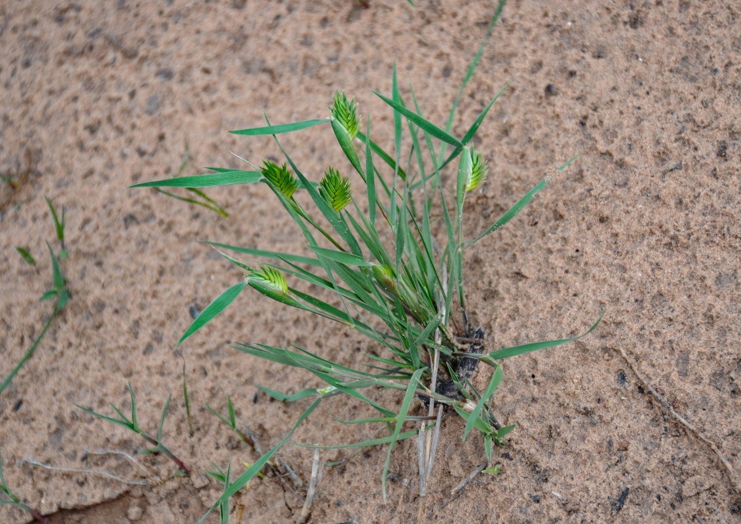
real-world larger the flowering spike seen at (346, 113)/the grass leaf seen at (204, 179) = the grass leaf
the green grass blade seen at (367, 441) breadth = 0.2 cm
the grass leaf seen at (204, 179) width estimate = 0.4 cm
